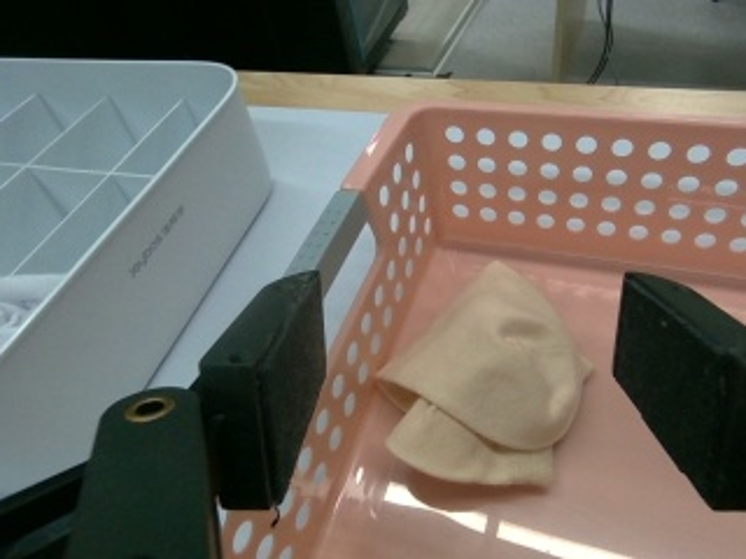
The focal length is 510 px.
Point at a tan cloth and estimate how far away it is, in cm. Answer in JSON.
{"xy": [483, 380], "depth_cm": 19.2}
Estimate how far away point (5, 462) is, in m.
0.193
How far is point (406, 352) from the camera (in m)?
0.224
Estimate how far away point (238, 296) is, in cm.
28.1
